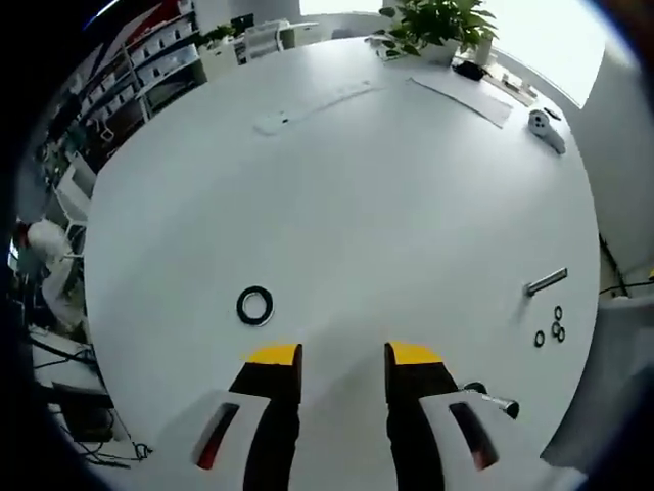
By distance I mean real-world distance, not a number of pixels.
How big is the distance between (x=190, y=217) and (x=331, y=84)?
0.371 m

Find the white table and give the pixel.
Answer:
(337, 184)

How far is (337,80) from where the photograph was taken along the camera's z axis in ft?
1.209

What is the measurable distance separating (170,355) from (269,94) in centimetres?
46.9

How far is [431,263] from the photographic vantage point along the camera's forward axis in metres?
0.184

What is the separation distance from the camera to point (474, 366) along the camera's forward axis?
0.455 feet

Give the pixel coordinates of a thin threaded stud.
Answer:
(547, 281)

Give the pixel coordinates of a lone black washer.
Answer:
[254,305]

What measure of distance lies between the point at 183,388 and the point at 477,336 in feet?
0.914

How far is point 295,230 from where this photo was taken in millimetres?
201

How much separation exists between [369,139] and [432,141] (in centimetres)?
9.5

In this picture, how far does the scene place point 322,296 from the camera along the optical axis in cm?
17.4

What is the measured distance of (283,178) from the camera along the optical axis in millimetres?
232

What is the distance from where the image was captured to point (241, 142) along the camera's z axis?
271mm

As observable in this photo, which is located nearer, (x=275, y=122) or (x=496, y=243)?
(x=496, y=243)

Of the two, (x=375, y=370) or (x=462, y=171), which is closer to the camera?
(x=375, y=370)

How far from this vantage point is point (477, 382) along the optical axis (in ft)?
0.400

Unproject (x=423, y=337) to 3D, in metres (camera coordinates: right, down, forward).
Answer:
(0.069, 0.074, 0.155)

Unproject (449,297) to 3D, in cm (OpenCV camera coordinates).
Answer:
(9.7, 4.5, 16.9)

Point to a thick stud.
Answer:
(493,405)

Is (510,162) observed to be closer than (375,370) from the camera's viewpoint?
No
